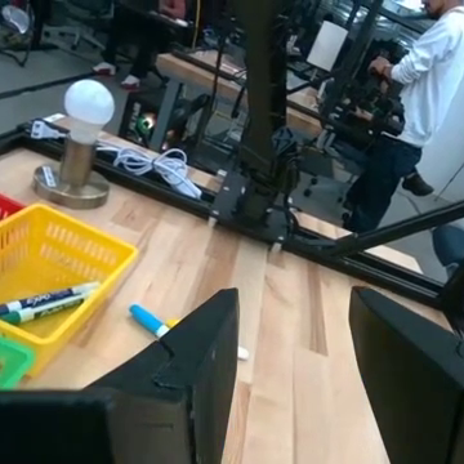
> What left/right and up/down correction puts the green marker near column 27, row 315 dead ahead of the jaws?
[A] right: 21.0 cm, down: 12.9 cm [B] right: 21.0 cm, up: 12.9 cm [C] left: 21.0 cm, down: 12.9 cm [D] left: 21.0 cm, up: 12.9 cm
C
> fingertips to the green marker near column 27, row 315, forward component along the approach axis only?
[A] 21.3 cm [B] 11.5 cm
A
